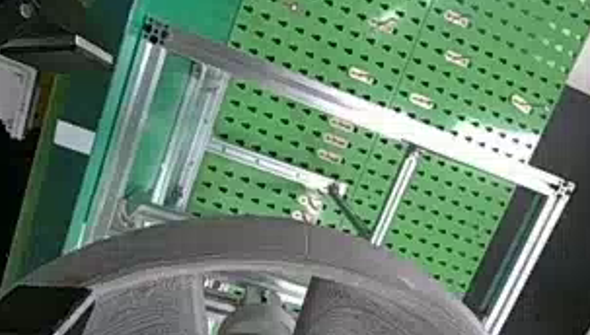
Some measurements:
far object the spot at (415, 61) vs the spot at (217, 59)	The spot at (415, 61)
depth at the spot at (462, 269)	5 feet
depth at the spot at (437, 213)	4 feet
the spot at (271, 123) distance from the spot at (462, 269)	3 feet
the spot at (271, 123) distance to camera	4 feet
the spot at (446, 102) depth value	4 feet
